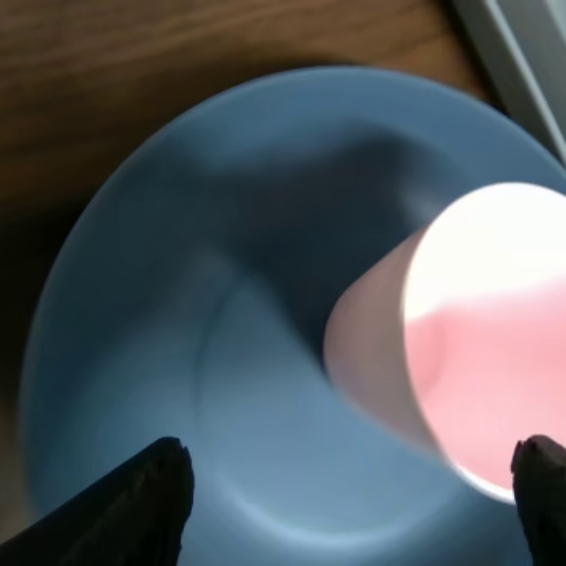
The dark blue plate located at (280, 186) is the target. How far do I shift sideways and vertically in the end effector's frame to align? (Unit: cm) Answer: left: 2.4, up: 2.3
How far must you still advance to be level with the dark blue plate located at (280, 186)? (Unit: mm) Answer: 109
